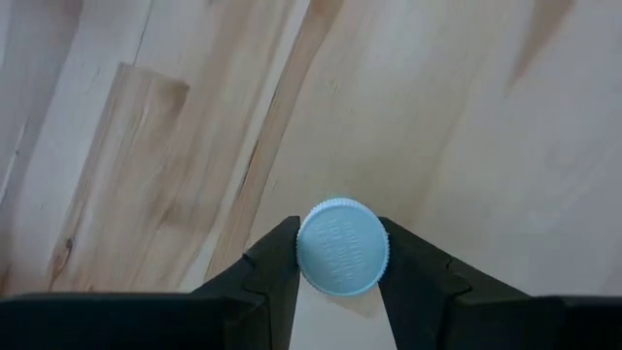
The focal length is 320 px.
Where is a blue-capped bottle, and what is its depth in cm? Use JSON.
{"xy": [340, 246], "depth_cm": 8.9}
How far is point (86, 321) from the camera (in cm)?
3.4
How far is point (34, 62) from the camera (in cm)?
17.9
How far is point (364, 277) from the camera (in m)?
0.088
